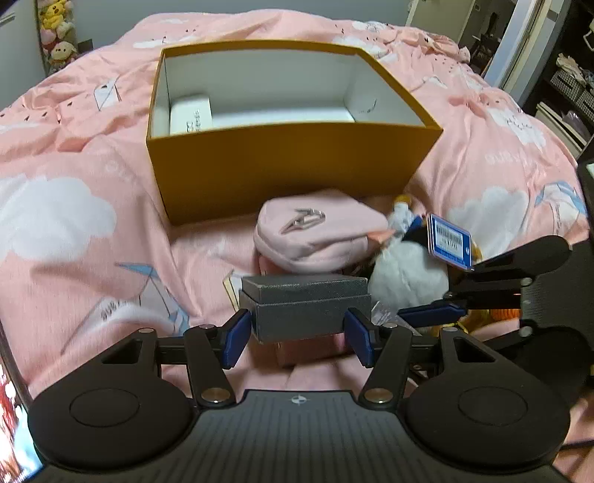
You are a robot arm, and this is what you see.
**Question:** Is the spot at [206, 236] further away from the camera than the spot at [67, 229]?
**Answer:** Yes.

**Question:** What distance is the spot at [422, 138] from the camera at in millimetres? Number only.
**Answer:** 263

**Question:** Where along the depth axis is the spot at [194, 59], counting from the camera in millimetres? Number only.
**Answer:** 294

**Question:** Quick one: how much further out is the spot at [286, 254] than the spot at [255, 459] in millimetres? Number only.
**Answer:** 170

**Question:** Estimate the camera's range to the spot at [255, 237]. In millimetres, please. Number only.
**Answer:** 229

